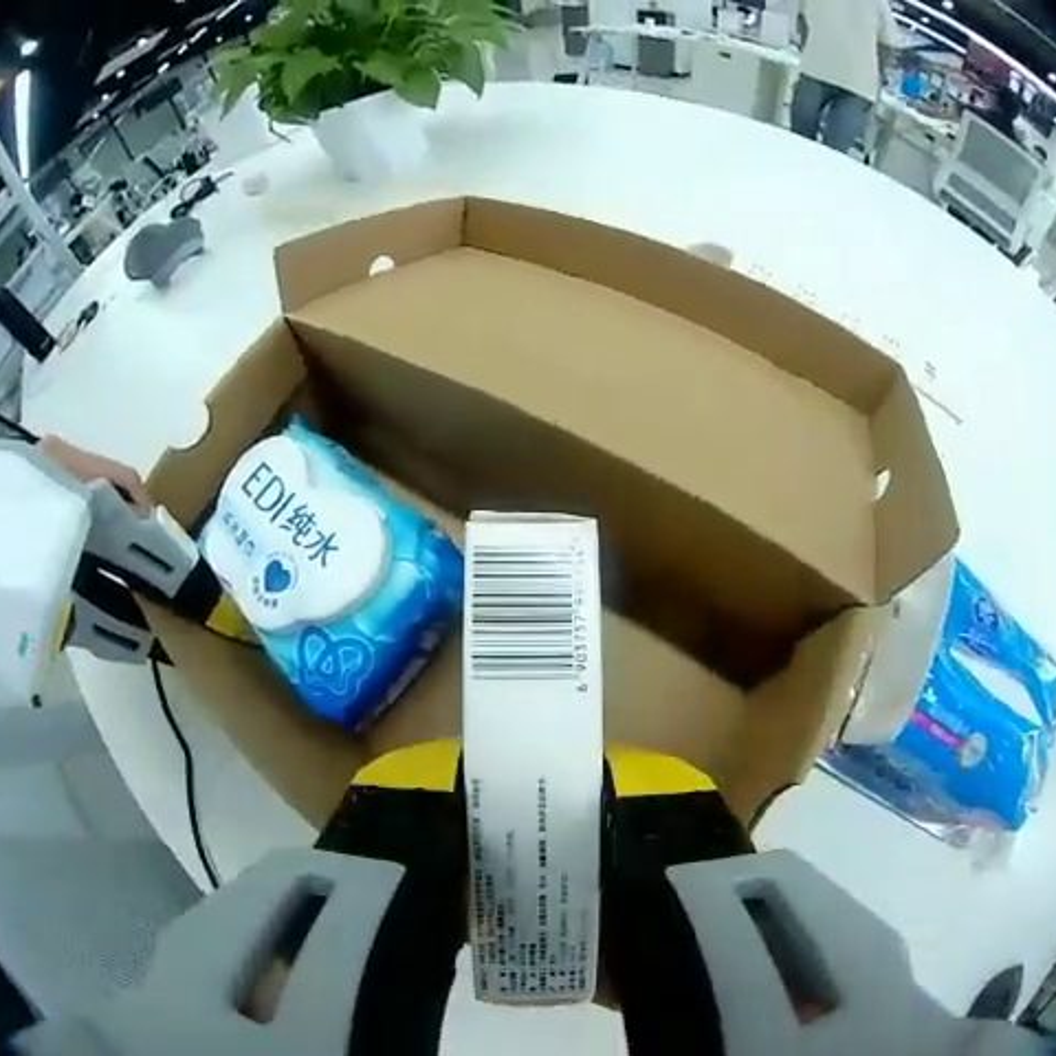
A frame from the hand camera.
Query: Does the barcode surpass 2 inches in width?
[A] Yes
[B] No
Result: B
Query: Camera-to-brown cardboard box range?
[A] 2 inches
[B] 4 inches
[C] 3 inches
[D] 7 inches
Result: D
